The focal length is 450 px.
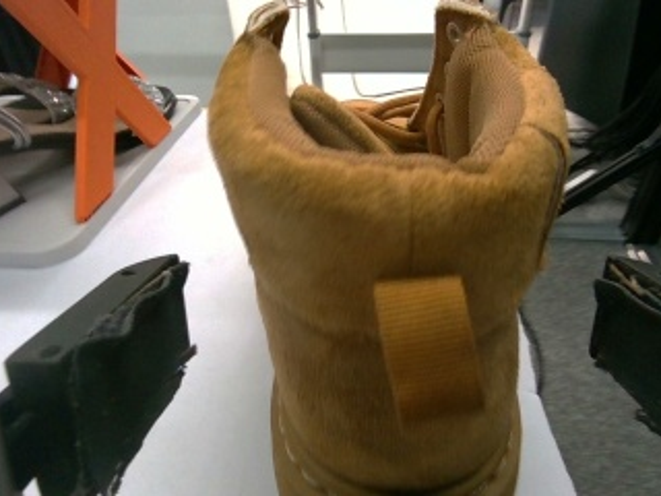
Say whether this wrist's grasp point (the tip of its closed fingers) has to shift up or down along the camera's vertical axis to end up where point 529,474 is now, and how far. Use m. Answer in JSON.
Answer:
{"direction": "down", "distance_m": 0.081}

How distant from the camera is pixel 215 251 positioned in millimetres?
287

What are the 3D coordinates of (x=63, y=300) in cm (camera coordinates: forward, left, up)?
(26.0, 15.2, -3.0)

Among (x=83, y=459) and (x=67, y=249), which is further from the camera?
(x=67, y=249)

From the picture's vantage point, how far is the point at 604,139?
1.42 metres

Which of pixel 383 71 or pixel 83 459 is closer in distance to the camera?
pixel 83 459

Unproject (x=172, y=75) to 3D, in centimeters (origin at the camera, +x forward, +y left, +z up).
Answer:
(170.5, 59.2, 64.9)

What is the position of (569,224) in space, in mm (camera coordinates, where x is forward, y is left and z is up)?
(1288, -702, 70)

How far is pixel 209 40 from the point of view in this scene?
161.2 cm

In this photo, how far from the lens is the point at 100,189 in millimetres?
309

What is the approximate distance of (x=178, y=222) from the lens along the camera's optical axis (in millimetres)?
313

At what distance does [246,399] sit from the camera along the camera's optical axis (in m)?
0.20

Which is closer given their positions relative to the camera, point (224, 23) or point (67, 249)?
point (67, 249)

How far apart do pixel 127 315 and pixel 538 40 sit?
1895 millimetres

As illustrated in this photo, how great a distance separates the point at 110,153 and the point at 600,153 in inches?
61.55

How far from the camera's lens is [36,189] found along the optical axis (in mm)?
340

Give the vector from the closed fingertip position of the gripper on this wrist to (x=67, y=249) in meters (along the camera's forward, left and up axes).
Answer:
(0.173, 0.177, 0.006)

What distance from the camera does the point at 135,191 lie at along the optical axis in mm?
348

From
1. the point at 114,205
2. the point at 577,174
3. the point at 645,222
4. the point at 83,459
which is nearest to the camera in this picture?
the point at 83,459

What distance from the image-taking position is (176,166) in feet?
1.23

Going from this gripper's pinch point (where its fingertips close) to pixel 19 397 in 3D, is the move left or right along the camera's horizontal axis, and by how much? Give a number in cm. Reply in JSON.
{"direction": "left", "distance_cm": 5.4}

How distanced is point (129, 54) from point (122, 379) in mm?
1896

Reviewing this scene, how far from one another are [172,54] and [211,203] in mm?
1567

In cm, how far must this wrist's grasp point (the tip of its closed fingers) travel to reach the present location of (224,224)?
21.5

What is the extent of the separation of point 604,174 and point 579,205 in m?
0.11

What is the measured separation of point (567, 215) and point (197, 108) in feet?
3.96

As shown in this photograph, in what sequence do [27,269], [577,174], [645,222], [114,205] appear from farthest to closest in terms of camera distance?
[577,174], [645,222], [114,205], [27,269]
